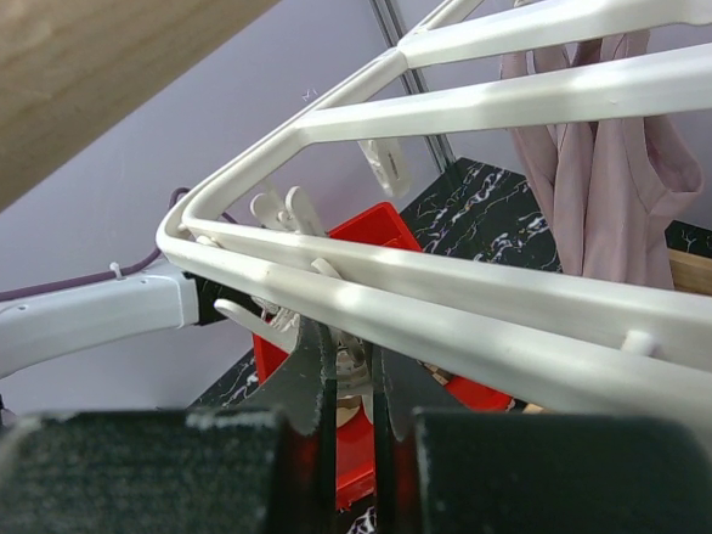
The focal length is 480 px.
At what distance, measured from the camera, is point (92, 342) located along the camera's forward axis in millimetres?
419

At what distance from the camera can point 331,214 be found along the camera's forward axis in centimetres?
89.3

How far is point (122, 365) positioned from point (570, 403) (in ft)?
2.726

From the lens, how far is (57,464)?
0.107ft

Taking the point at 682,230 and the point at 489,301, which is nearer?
the point at 489,301

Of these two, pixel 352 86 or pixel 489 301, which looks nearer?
pixel 489 301

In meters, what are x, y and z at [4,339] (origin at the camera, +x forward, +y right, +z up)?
(0.375, -0.277, -0.057)

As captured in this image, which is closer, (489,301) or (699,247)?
(489,301)

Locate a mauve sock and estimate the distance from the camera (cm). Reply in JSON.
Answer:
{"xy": [602, 198], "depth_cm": 42.4}

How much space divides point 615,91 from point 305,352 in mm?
117

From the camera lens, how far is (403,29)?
791 millimetres

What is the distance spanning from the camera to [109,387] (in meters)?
0.784

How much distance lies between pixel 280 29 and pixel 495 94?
0.638 metres

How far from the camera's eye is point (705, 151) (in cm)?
55.5

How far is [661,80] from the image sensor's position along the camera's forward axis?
0.130m

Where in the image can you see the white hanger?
[553,84]

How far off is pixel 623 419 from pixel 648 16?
20.5 cm

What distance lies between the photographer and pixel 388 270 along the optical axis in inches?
4.79

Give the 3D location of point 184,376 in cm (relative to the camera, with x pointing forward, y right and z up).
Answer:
(85.0, -30.6, -19.5)
